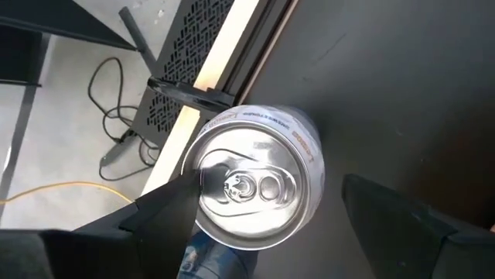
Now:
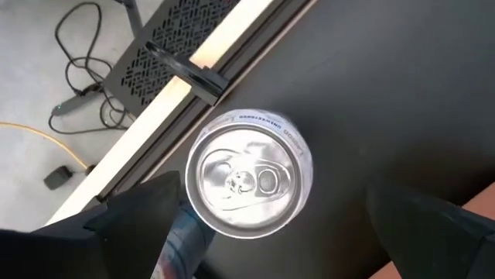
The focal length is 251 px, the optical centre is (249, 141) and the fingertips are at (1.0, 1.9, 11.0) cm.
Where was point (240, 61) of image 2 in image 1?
[242, 72]
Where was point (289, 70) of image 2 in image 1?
[295, 67]
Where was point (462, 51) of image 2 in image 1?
out of view
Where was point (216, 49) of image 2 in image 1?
[217, 68]
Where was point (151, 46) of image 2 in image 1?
[153, 83]
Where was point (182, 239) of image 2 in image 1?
[218, 275]
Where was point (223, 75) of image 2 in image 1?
[229, 92]
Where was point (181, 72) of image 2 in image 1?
[186, 100]
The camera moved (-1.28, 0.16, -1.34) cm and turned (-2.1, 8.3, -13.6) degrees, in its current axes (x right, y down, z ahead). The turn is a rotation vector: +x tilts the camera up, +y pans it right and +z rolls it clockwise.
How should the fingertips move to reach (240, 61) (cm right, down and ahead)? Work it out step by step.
In image 1: (242, 72)
Lens distortion: small
With the camera's turn undone = (242, 72) rotated by (2.1, -8.3, 13.6) degrees = (223, 57)
Parallax in x = 223 - 240 = -17 px
Pixels from centre = 223 - 249 = -26 px
Depth = (focal length * move right - pixels from centre * move ahead) / parallax = (251 * (-1.28) - (-26) * (-1.34)) / (-17) = (-321.28 - 34.84) / (-17) = -356.12 / (-17) = 20.9 cm
Right of the camera = (x - centre x) * depth / focal length = (240 - 249) * 20.9 / 251 = -0.7 cm
Down from the camera = (y - centre y) * depth / focal length = (61 - 141) * 20.9 / 251 = -6.7 cm
From the fingertips = (right, down, depth) - fingertips = (-0.7, -6.7, 20.9) - (1.0, 1.9, 11.0) = (-1.7, -8.6, 9.9) cm
Would the fingertips close on that exact spot? no
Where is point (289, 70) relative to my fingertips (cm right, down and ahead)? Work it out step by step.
In image 1: (295, 67)
Lens distortion: small
With the camera's turn undone = (295, 67) rotated by (2.1, -8.3, 13.6) degrees = (276, 67)
Parallax in x = 276 - 289 = -13 px
Pixels from centre = 276 - 249 = 27 px
Depth = (focal length * move right - pixels from centre * move ahead) / parallax = (251 * (-1.28) - 27 * (-1.34)) / (-13) = (-321.28 - (-36.18)) / (-13) = -285.1 / (-13) = 21.9 cm
Right of the camera = (x - centre x) * depth / focal length = (289 - 249) * 21.9 / 251 = 3.5 cm
Down from the camera = (y - centre y) * depth / focal length = (70 - 141) * 21.9 / 251 = -6.2 cm
From the fingertips = (right, down, depth) - fingertips = (3.5, -6.2, 21.9) - (1.0, 1.9, 11.0) = (2.5, -8.1, 10.9) cm
Would the fingertips close on that exact spot? no
